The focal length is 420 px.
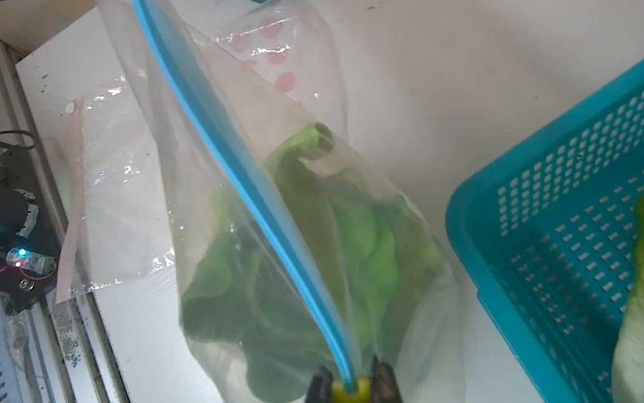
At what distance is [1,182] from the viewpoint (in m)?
0.55

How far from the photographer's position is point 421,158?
16.42 inches

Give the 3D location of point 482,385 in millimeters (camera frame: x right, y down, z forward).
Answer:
(131, 137, 348)

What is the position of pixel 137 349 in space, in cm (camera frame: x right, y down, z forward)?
(-18.1, 13.3, 44.1)

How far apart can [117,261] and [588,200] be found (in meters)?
0.48

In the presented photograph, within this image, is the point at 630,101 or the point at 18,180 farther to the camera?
the point at 18,180

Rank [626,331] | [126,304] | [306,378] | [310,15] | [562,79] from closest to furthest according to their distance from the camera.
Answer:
1. [306,378]
2. [626,331]
3. [562,79]
4. [126,304]
5. [310,15]

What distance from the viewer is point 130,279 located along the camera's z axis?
1.530 feet

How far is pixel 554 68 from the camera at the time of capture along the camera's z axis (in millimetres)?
407

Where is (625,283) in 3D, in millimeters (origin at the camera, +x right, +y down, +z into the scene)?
(249, 61, 337)

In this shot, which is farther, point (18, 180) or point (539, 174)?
point (18, 180)

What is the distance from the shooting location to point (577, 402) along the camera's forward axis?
9.52 inches

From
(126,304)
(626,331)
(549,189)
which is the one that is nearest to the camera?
(626,331)

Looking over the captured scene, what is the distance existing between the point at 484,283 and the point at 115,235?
1.315ft

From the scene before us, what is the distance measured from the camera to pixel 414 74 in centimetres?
44.6

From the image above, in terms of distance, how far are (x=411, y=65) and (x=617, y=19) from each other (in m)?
0.21

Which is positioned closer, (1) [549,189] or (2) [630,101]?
(2) [630,101]

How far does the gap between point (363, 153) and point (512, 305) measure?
216mm

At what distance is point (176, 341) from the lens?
430 mm

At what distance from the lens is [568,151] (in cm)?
30.7

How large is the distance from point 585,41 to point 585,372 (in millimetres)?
296

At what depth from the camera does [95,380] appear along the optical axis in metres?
0.44

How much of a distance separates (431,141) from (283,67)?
199 millimetres
